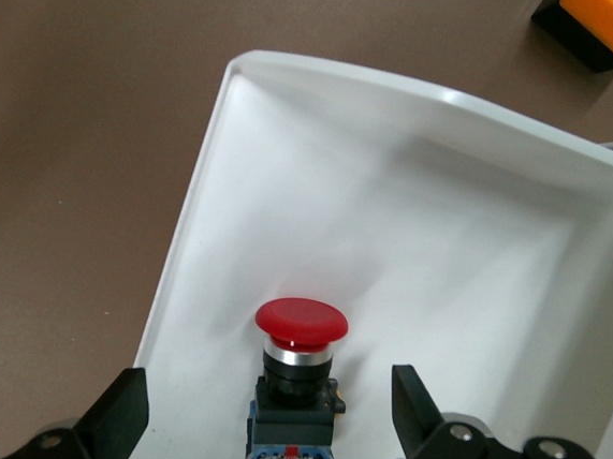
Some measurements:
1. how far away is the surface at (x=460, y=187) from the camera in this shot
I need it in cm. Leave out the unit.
19.0
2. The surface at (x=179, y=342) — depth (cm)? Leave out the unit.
18.5
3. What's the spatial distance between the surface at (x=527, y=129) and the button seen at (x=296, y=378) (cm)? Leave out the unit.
12.2
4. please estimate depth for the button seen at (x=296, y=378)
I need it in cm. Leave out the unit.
16.4
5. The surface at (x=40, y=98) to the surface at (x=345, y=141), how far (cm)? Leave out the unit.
25.8
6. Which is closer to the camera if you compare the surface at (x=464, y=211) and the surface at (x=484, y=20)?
surface at (x=464, y=211)
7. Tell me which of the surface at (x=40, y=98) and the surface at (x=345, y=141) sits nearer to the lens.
surface at (x=345, y=141)
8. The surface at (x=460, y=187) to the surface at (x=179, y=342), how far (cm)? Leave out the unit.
14.5
